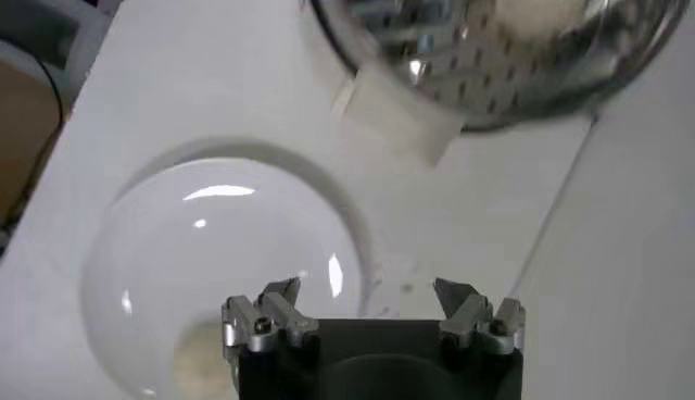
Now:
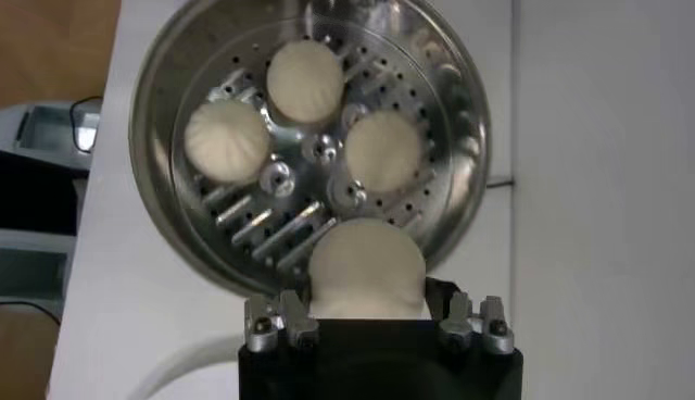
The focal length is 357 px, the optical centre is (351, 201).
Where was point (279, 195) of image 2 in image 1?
out of view
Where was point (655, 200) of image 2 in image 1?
out of view
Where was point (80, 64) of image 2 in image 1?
out of view
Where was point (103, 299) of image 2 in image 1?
[149, 44]
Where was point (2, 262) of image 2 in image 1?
out of view
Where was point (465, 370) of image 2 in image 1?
on the gripper
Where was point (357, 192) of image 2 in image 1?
[501, 0]
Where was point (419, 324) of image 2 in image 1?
on the gripper
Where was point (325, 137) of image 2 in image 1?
out of view
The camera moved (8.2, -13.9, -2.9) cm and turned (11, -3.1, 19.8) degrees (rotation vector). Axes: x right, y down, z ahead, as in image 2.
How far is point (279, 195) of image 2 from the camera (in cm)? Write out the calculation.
Same point in image 1: out of view, so can't triangulate
Depth ~ 34.6 cm
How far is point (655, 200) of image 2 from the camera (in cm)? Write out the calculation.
Same point in image 1: out of view, so can't triangulate
Depth ~ 31.8 cm
